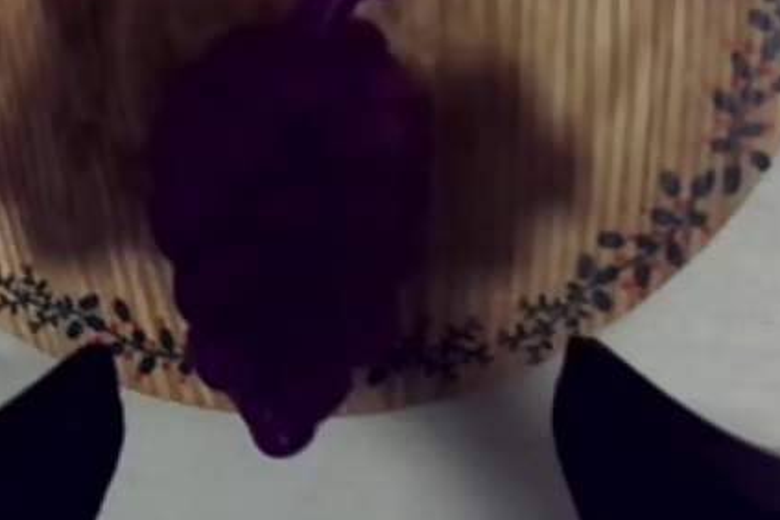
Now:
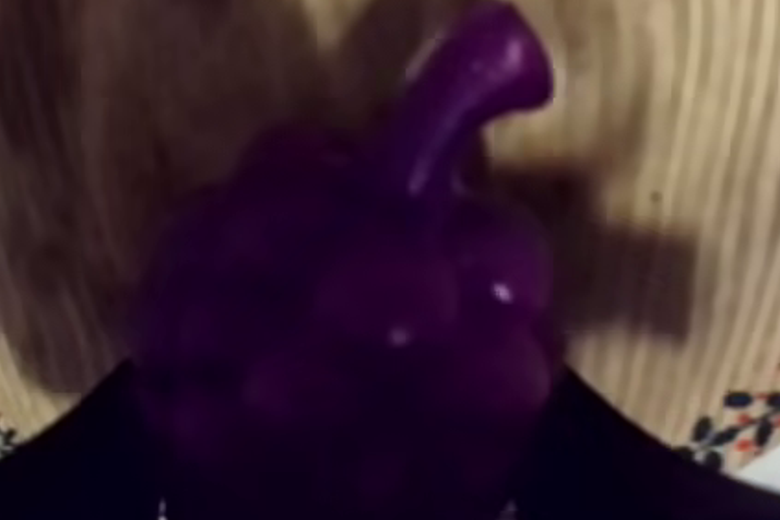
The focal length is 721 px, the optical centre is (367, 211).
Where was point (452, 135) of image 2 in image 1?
[339, 5]
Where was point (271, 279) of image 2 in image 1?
[233, 80]
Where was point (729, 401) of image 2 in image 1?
[603, 240]
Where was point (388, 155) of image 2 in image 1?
[303, 10]
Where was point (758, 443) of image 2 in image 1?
[640, 284]
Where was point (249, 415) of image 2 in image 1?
[216, 166]
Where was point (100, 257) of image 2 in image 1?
[123, 128]
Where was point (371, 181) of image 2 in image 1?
[294, 26]
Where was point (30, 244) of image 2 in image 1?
[73, 121]
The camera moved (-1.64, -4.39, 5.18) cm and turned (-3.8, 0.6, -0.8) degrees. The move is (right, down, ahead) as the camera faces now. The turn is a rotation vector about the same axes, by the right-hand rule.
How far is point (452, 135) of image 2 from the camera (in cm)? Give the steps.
Match in image 1: (339, 5)
Lens distortion: too large to triangulate
Estimated depth ≈ 8.6 cm
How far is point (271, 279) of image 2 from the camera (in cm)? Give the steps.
Match in image 1: (233, 80)
Lens distortion: small
With the camera's turn undone = (233, 80) rotated by (3.8, -0.6, 0.8) degrees = (225, 28)
Disparity in y = 28 − 279 = -251 px
Pixels from centre = 28 − 211 = -183 px
Depth = (focal length × move down − pixels from centre × move ahead) ÷ disparity = (721 × (-4.39) − (-183) × 5.18) ÷ (-251) = (-3165.19 − (-947.94)) ÷ (-251) = -2217.25 ÷ (-251) = 8.8 cm
